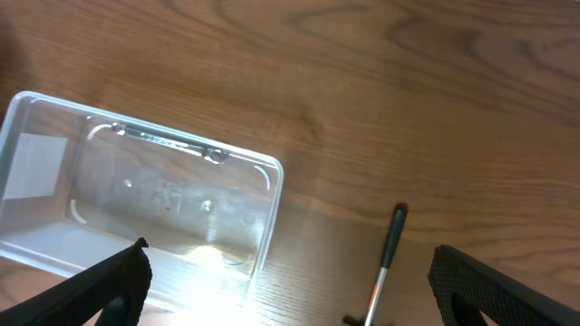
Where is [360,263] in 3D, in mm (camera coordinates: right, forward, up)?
(98, 393, -137)

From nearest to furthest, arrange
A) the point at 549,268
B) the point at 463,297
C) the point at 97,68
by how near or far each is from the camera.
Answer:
the point at 463,297, the point at 549,268, the point at 97,68

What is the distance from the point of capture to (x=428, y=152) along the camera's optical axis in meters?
0.387

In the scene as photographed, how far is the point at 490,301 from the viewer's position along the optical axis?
6.8cm

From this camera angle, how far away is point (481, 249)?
38.0 centimetres

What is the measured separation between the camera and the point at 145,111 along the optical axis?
1.372 ft

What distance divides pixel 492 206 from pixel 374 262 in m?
0.169

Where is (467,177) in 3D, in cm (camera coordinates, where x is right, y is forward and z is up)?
(23.5, 38.3, -2.0)

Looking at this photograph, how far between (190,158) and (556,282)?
50.7 cm

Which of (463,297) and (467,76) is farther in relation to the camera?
(467,76)

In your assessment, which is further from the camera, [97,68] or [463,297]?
[97,68]

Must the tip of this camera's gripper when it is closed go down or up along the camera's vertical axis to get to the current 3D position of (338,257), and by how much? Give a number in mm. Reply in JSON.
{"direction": "down", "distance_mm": 94}

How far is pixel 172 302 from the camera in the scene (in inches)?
16.26

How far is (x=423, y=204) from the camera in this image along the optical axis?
387 mm

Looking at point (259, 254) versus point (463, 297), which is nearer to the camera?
point (463, 297)

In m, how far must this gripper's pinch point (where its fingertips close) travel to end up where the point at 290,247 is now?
0.317

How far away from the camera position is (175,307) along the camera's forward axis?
0.413 metres

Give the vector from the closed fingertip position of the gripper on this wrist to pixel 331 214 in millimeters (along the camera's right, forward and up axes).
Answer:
(59, 302, -36)

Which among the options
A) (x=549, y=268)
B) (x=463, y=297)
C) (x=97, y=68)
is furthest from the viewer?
(x=97, y=68)

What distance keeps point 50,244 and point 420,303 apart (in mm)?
528

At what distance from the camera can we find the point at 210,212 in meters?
0.409

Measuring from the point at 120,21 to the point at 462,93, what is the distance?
488 mm

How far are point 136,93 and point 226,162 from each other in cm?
16.5

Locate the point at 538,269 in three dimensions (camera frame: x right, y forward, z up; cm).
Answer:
(32.3, 37.5, -13.9)

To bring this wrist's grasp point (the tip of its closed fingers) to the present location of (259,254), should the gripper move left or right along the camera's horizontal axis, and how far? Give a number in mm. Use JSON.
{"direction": "left", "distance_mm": 38}

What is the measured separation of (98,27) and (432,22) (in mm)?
470

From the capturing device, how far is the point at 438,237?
385 mm
